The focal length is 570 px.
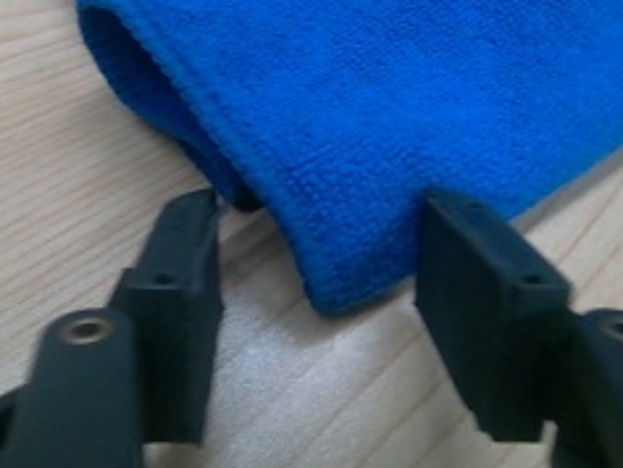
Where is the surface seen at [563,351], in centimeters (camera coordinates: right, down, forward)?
(3.0, 1.4, 7.3)

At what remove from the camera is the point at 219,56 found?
91 mm

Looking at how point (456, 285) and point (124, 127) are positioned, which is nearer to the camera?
point (456, 285)

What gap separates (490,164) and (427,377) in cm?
4.1

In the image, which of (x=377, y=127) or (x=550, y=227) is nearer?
(x=377, y=127)

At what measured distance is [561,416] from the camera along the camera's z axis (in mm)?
74

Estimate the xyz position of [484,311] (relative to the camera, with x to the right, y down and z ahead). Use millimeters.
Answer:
(22, 10, 76)

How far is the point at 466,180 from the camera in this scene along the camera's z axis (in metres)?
0.10

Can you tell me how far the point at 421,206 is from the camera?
0.09m

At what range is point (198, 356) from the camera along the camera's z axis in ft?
0.24

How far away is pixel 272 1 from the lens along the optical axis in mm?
99

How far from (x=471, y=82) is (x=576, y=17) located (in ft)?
0.12

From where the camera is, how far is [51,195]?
114mm

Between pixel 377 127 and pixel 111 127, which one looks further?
pixel 111 127

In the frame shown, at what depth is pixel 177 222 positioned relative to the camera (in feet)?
0.28

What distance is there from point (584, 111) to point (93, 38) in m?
0.09

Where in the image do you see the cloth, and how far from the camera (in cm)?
(440,32), 10.8 cm
